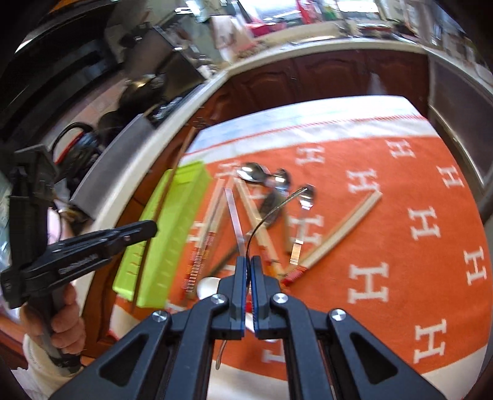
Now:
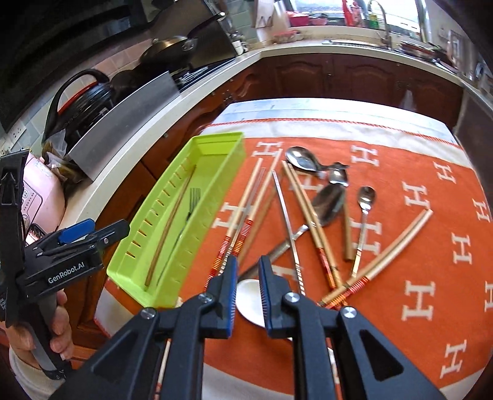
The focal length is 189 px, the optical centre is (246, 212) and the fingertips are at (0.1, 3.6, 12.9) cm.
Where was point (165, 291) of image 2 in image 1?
[154, 295]
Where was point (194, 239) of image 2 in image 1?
[173, 253]
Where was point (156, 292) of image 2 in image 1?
[146, 295]
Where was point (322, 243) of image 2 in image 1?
[265, 242]
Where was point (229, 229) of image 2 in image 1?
[196, 241]
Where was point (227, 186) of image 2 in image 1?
[197, 207]
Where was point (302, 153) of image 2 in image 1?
[253, 167]
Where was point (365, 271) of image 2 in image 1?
[302, 261]
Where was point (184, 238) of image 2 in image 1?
[165, 253]
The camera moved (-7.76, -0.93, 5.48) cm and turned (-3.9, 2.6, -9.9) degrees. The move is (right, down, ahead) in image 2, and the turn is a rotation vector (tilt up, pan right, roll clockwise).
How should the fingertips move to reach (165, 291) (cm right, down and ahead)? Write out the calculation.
In image 1: (154, 295)
Lens distortion: too large to triangulate
Depth ~ 19.0 cm
Right of the camera ~ -9.4 cm
Down from the camera ~ 9.2 cm
From the fingertips = (right, down, depth) - fingertips = (-9.4, 9.2, 19.0) - (0.1, 3.6, 12.9) = (-9.5, 5.6, 6.1) cm
Would closing now pinch that exact spot? no
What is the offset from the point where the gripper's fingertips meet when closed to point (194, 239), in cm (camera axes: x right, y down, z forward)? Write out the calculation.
In image 1: (173, 253)
Lens distortion: too large to triangulate
Depth ~ 23.3 cm
Right of the camera ~ -6.7 cm
Down from the camera ~ 3.5 cm
From the fingertips = (right, down, depth) - fingertips = (-6.7, 3.5, 23.3) - (0.1, 3.6, 12.9) = (-6.8, -0.1, 10.4) cm
Would closing now pinch that exact spot? no
